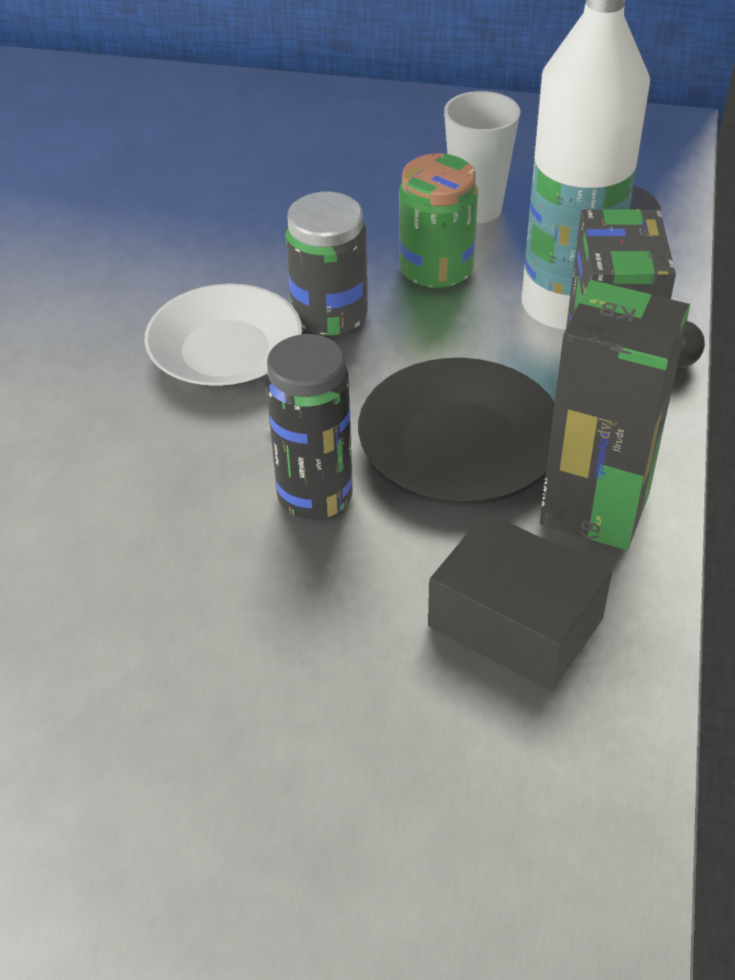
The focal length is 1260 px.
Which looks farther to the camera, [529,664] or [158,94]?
[158,94]

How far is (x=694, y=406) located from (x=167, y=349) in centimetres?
47.5

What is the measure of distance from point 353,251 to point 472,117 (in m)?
0.257

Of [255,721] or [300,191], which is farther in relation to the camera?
[300,191]

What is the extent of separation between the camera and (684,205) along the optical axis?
1317 millimetres

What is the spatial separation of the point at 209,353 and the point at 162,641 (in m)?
0.323

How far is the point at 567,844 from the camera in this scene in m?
0.828

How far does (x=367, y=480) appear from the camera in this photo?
3.460 feet

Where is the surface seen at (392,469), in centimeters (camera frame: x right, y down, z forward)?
(2.1, -1.7, 104.0)

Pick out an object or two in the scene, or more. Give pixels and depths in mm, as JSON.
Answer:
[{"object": "plate", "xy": [457, 429], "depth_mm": 1089}]

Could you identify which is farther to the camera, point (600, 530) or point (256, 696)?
point (600, 530)

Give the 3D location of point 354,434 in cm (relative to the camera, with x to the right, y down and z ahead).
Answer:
(-1.1, -4.8, 109.3)

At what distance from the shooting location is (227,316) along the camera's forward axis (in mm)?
1195

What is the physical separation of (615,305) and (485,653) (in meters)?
0.267

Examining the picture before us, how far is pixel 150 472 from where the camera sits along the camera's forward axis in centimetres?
106.5

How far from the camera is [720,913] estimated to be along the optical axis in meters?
1.541

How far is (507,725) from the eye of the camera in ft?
2.921

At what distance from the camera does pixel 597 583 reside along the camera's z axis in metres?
0.903
